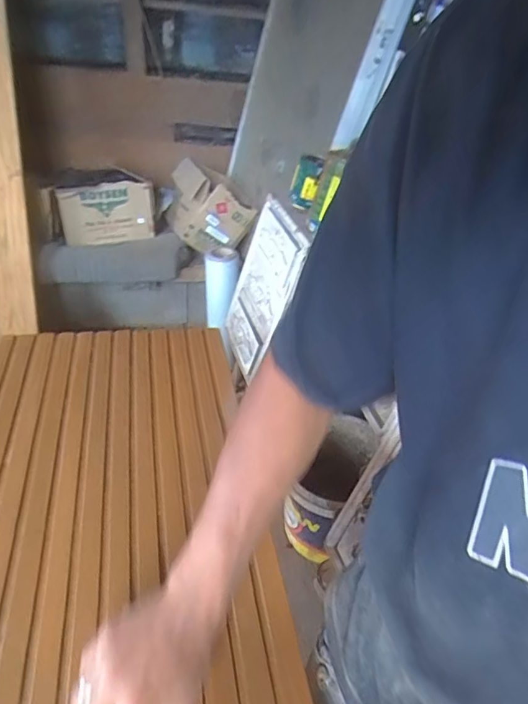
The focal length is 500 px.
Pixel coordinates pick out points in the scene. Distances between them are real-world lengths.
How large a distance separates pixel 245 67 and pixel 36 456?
1655 millimetres

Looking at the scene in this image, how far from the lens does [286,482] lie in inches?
17.27

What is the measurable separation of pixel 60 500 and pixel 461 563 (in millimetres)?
471

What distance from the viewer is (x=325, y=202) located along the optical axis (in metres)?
1.18

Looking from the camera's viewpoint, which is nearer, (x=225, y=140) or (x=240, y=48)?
(x=240, y=48)

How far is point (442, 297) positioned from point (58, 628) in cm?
46.9

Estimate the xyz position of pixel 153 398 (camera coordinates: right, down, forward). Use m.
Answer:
(-0.162, 0.068, 0.732)

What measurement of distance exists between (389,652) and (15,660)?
333mm

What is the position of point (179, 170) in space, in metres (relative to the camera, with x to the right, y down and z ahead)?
(-0.307, -0.658, 1.807)

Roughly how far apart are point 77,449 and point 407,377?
1.609 ft

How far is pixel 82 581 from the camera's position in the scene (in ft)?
1.71

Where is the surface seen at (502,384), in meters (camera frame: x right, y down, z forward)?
(0.110, 0.015, 0.232)

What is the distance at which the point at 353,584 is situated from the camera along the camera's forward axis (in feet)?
1.54

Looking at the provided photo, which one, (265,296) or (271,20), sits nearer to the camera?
(265,296)

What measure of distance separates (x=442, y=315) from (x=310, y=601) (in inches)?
49.86

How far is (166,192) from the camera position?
178.1cm

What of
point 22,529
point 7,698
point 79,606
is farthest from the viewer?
point 22,529

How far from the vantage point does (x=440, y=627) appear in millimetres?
318

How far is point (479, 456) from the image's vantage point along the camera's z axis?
0.25 meters

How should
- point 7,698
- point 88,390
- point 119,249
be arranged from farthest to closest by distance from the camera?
point 119,249 > point 88,390 > point 7,698

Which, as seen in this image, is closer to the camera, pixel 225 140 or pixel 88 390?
pixel 88 390

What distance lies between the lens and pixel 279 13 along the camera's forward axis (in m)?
1.77

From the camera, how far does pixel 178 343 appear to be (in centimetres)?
82.3
